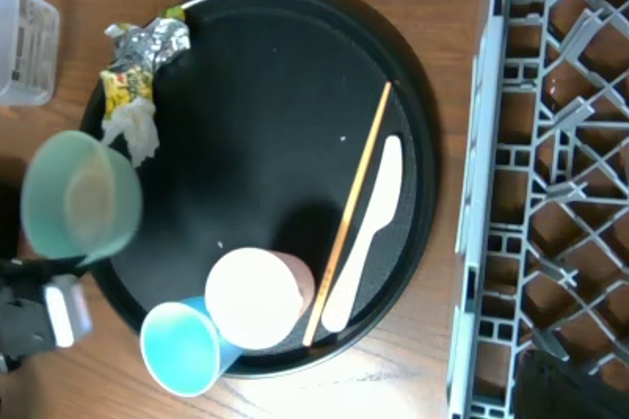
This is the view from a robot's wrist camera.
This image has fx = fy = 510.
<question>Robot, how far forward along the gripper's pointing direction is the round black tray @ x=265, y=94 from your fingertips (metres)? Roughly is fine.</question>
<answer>0.41</answer>
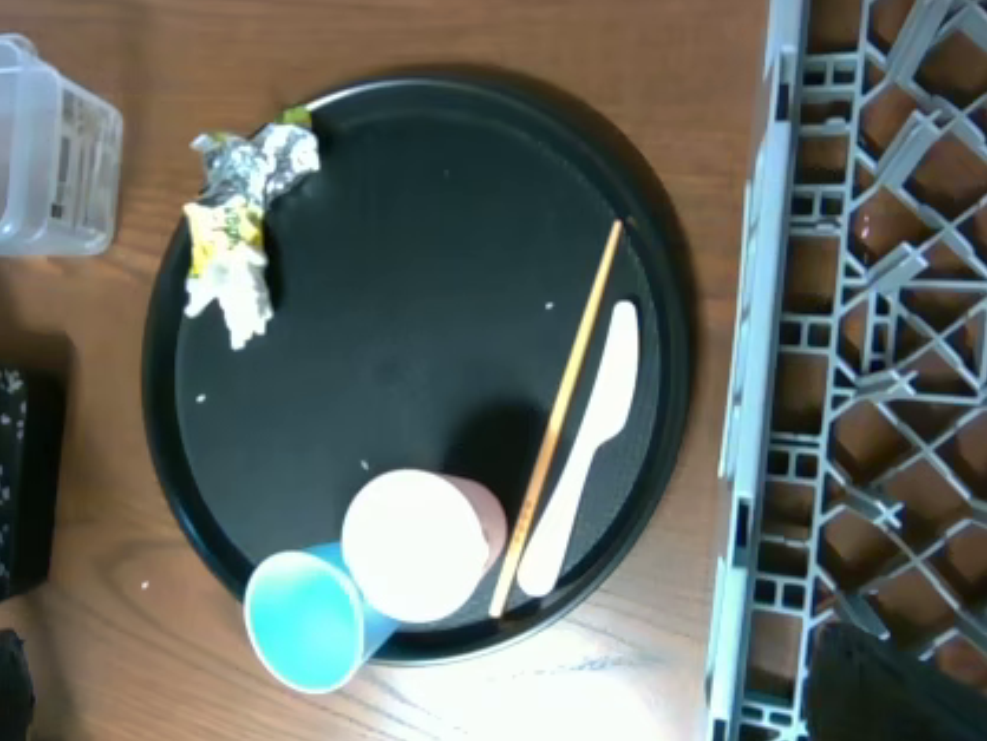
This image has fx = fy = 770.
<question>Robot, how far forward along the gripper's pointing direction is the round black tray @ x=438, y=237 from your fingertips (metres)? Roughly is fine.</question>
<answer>0.41</answer>
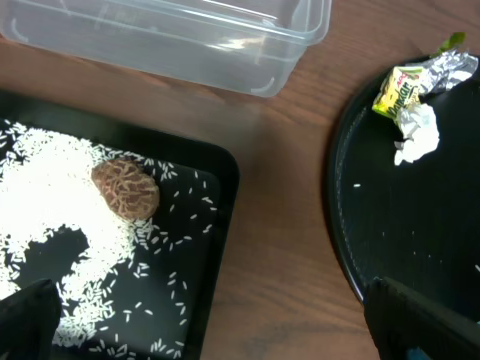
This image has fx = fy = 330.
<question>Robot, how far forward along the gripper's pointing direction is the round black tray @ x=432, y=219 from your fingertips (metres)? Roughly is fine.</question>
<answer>0.19</answer>
